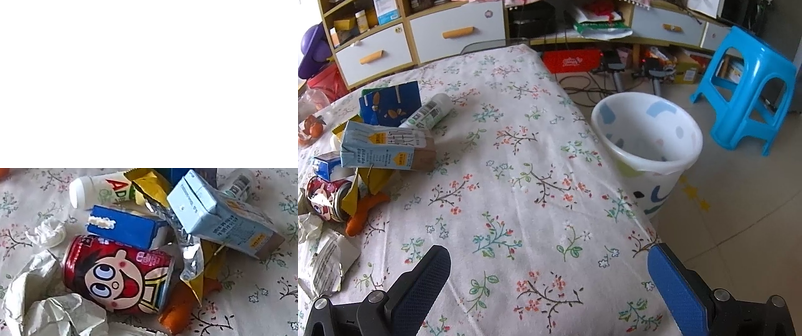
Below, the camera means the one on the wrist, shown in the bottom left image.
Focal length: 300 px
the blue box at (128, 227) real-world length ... 0.062 metres.
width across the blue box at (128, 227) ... 0.025 metres.
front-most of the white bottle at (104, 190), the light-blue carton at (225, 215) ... The light-blue carton.
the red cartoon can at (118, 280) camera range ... 0.206 metres.
